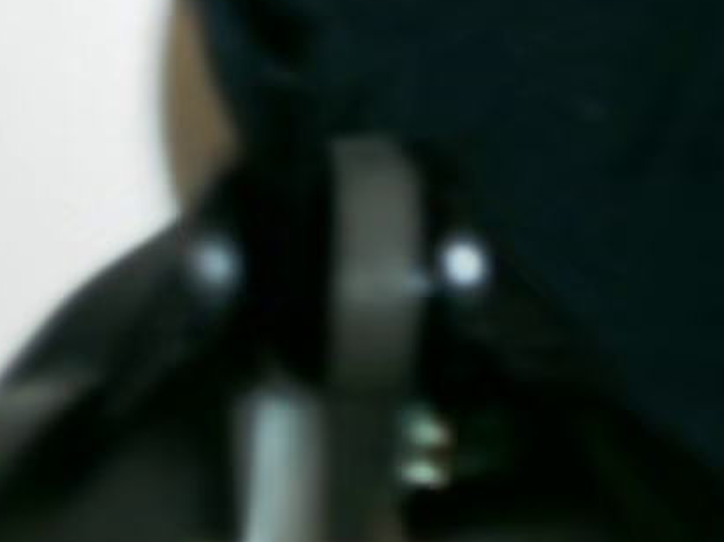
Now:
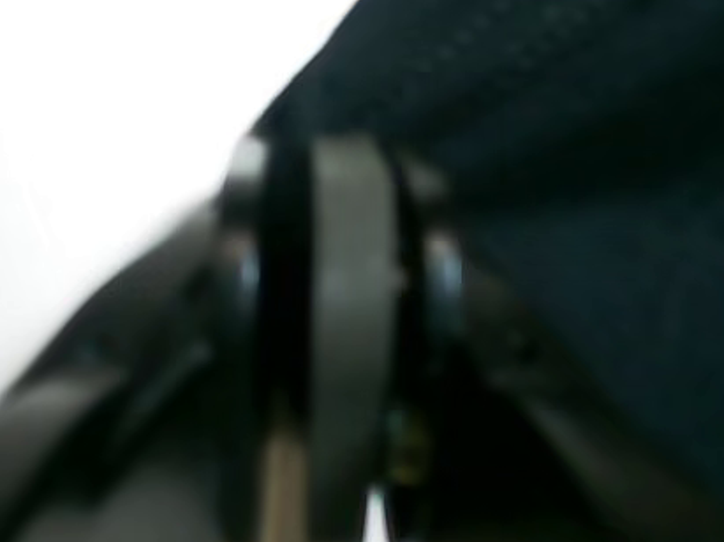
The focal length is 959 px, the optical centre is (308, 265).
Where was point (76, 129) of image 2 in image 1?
out of view
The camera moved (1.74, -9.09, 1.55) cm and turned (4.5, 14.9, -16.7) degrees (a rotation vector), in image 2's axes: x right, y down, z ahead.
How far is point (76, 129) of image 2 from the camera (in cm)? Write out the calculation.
Same point in image 1: out of view, so can't triangulate
Depth ~ 12.3 cm
